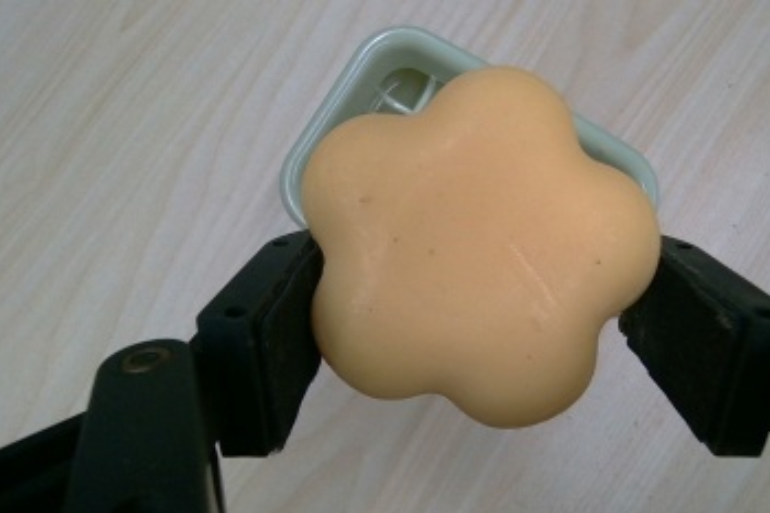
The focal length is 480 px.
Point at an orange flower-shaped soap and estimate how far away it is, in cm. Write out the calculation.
Pixel: (487, 236)
Edges: (312, 324), (640, 191)
Size in pixels = √((640 - 312)² + (324 - 191)²) = 354 px
Physical size ≈ 6.0 cm
Depth = focal length · physical size / size in pixels = 480 · 6.0 / 354 = 8.1 cm
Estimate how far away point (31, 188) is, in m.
0.20
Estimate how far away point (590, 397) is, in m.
0.19
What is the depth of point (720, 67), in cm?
20.4
